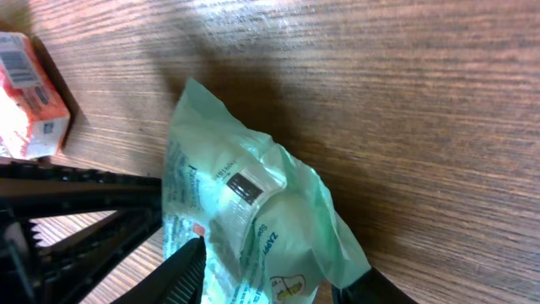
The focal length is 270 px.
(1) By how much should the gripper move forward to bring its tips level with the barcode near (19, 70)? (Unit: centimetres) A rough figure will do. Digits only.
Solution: 11
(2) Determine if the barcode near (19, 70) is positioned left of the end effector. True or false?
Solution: true
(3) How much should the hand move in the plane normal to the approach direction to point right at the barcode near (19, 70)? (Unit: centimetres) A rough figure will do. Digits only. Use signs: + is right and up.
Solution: (-16, 5)
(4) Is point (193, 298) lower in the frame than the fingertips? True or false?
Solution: true
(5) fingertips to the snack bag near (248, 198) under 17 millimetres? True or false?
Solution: false
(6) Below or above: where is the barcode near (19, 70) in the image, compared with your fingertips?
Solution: above
